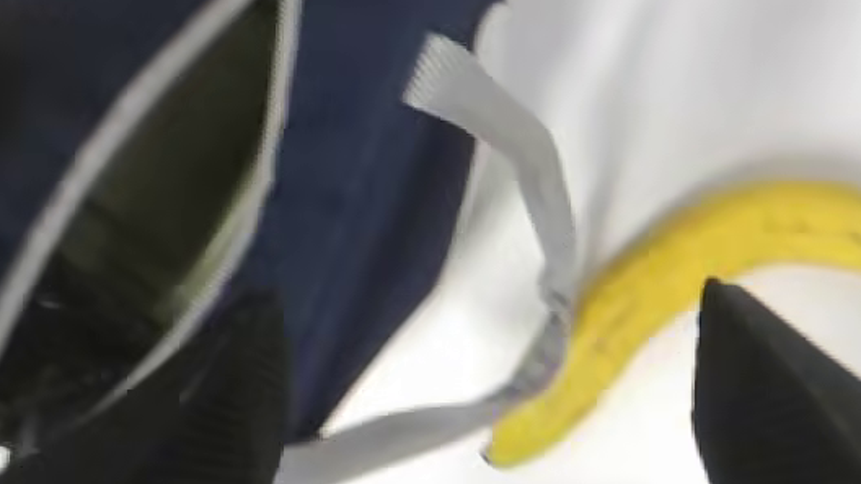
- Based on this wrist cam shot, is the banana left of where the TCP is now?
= no
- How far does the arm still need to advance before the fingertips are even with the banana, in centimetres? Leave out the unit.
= 16.3
